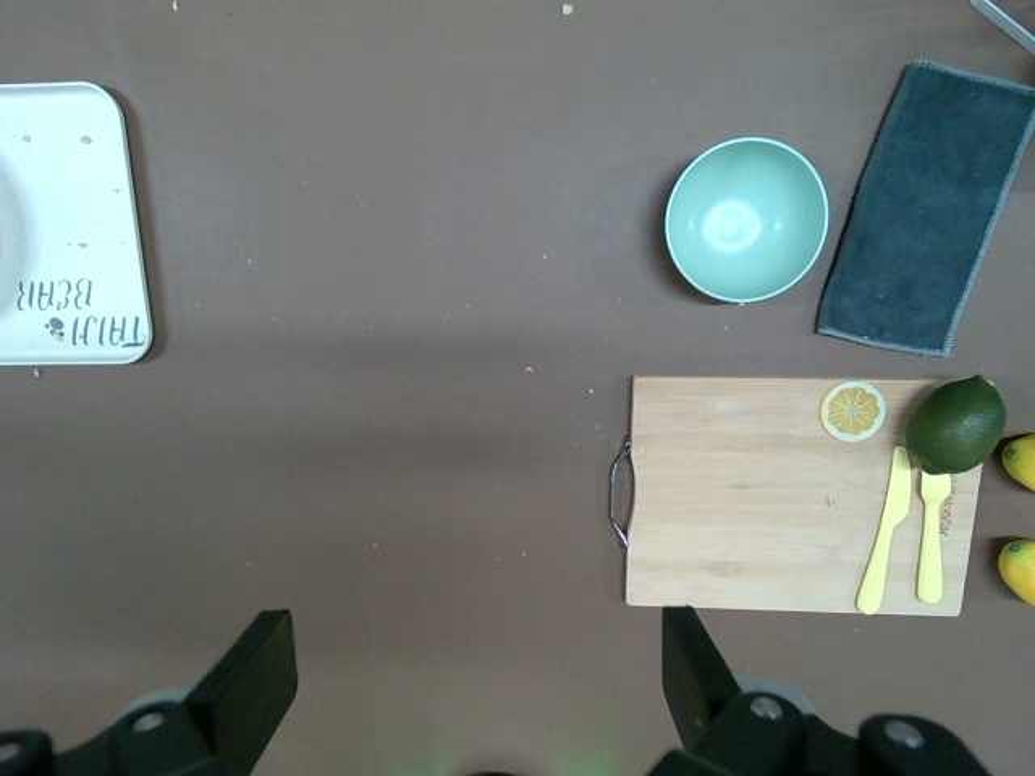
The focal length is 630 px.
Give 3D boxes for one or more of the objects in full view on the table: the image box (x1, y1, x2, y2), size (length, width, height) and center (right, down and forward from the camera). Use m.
- turquoise bowl: [665, 137, 830, 304], [0.132, 0.130, 0.043], [0.195, -0.145, 0.544] m

